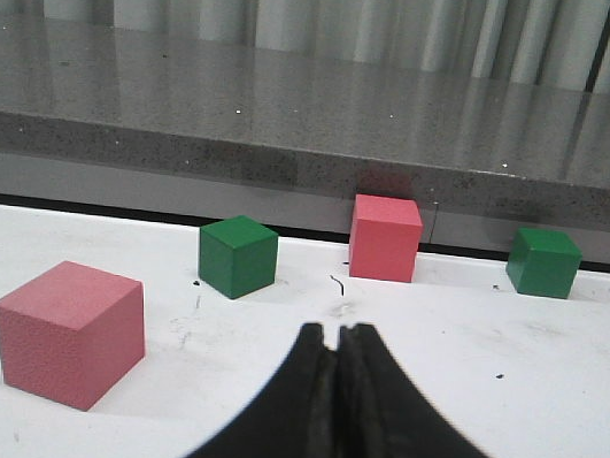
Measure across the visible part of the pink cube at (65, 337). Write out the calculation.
True size ≈ 8.3 cm
Edge pixels: (48, 399), (87, 266)
Size in the image = √((87 − 48)² + (399 − 266)²) = 139 px
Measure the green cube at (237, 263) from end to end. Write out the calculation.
True size ≈ 7.1 cm
Edge pixels: (237, 216), (237, 297)
Size in the image = 297 − 216 = 81 px
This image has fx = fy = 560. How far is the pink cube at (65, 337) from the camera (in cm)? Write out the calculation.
Distance from the camera = focal length × true size / size in the image = 560 × 8.3 / 139 = 33.4 cm
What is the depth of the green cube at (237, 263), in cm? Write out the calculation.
Distance from the camera = focal length × true size / size in the image = 560 × 7.1 / 81 = 49.1 cm
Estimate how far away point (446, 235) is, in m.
0.586
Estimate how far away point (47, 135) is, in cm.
54.4
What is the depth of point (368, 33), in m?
1.115
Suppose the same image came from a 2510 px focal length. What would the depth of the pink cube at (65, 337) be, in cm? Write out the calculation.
Distance from the camera = focal length × true size / size in the image = 2510 × 8.3 / 139 = 149.9 cm
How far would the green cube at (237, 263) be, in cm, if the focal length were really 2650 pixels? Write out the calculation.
Distance from the camera = focal length × true size / size in the image = 2650 × 7.1 / 81 = 232.3 cm
